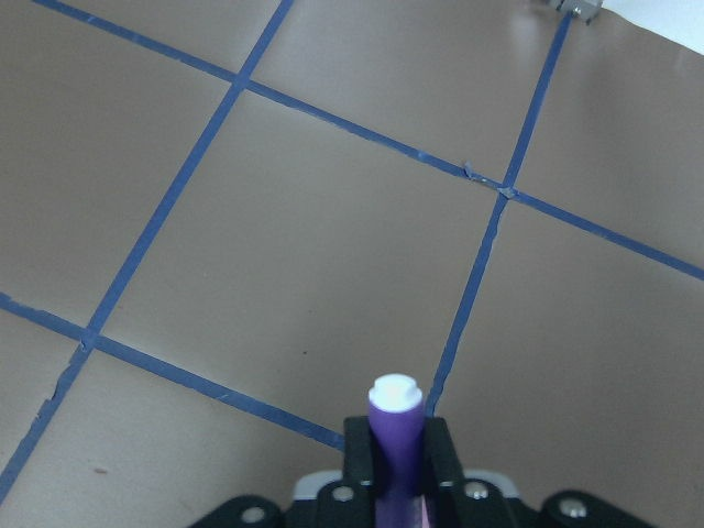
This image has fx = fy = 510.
Need depth of the spot at x=652, y=457 from the camera. (Unit: centimetres)
Answer: Roughly 37.9 cm
Is the spot at x=204, y=290 more distant from the camera than 16 cm? Yes or no?
Answer: Yes
Distance between the spot at x=415, y=190 and the spot at x=265, y=239 please
(Unit: centimetres)
Answer: Roughly 13.0 cm
